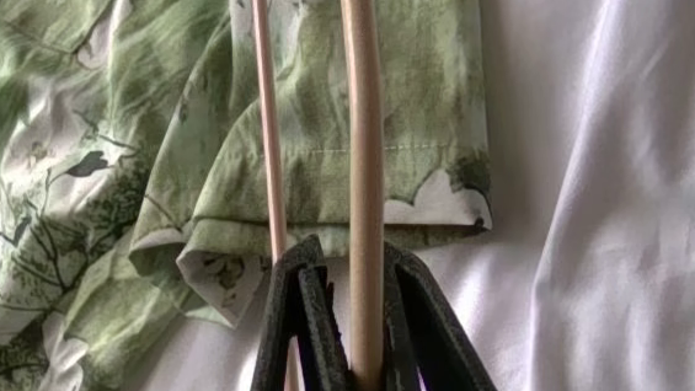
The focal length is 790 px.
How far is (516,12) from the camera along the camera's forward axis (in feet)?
0.804

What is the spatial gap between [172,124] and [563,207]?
147 mm

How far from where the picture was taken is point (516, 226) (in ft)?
0.778

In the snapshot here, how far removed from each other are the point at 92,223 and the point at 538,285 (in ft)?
0.579

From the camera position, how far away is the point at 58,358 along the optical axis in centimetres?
32.3

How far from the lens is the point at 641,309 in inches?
8.46

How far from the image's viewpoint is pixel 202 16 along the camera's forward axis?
31.3cm

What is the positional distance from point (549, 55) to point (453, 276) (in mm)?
69

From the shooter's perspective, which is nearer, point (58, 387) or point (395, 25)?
point (395, 25)

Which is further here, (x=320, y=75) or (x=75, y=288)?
(x=75, y=288)

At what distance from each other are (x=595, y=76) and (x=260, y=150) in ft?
0.363

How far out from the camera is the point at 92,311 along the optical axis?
313mm

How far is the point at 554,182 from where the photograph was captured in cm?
23.3

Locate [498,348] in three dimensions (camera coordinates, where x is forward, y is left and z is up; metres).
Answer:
(0.235, -0.044, -0.045)

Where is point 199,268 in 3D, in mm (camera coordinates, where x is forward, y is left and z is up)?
(277, 52, -26)

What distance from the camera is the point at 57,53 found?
360 millimetres

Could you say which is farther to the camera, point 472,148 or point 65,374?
point 65,374
